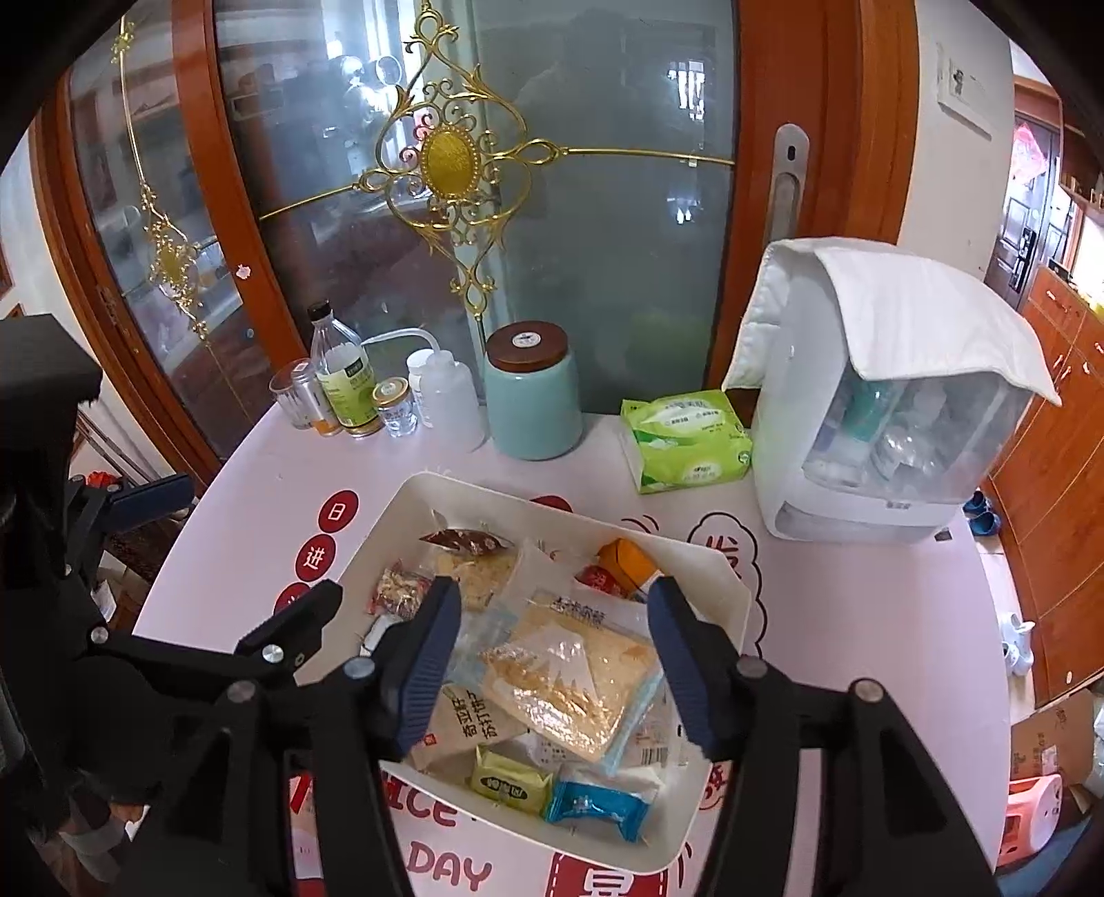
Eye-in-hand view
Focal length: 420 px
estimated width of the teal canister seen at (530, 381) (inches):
4.0
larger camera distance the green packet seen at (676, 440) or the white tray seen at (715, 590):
green packet
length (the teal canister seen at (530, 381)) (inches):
6.2
